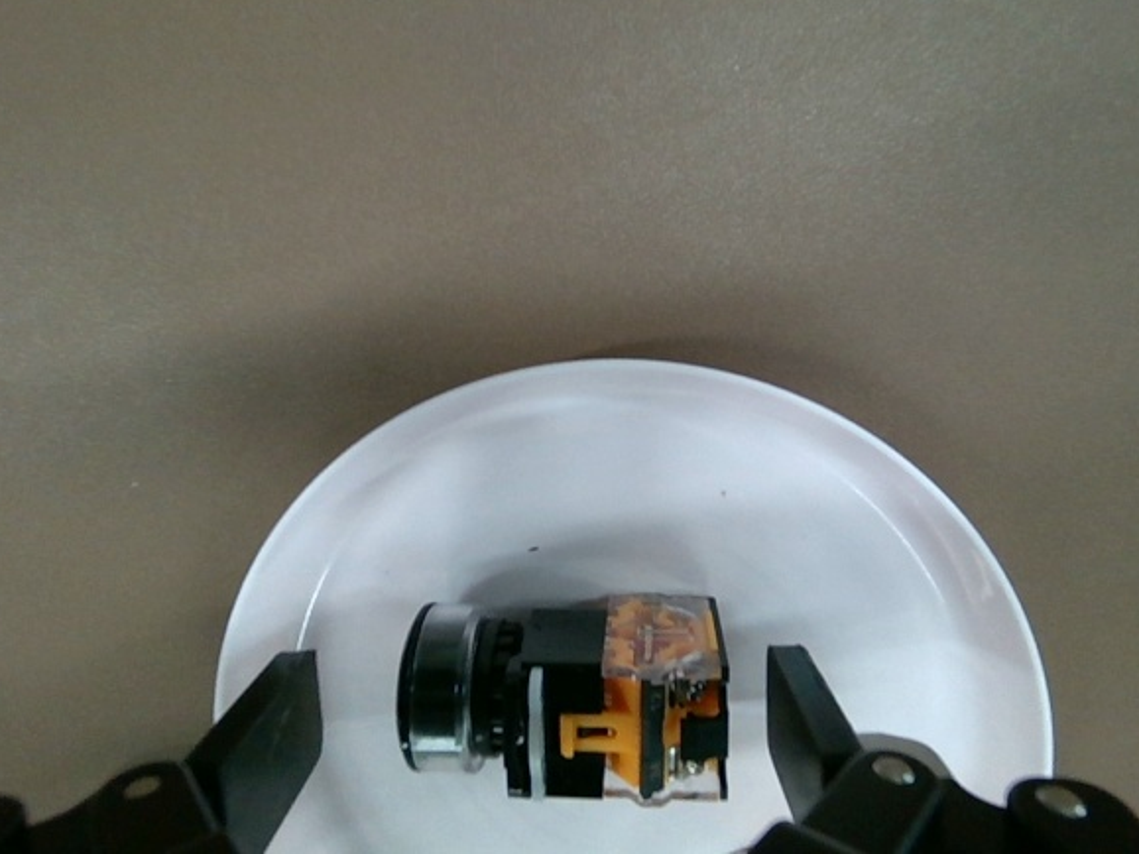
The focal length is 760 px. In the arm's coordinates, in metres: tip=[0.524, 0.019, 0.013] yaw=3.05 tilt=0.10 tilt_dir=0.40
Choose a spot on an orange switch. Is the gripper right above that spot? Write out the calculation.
Orange switch: at (585, 707)
Spot straight below the gripper: (542, 662)
Gap right in the picture ≈ 0.011 m
Gap up in the picture ≈ -0.001 m
Picture right, in the arm's axes = (cos(yaw), sin(yaw)) = (cos(3.05), sin(3.05)) = (-0.996, 0.091)
Picture up, in the arm's axes = (-sin(yaw), cos(yaw)) = (-0.091, -0.996)
Move = gap right · picture right + gap up · picture up = 0.011 · (-0.996, 0.091) + (-0.001) · (-0.091, -0.996) = (-0.011, 0.002) m
Goal = tip + move = (0.524, 0.019) + (-0.011, 0.002) = (0.513, 0.021) m
Length of the move = √((-0.011)² + 0.002²) = 0.011 m
Lined up (within 0.02 m)? 0.011 < 0.02, so yes
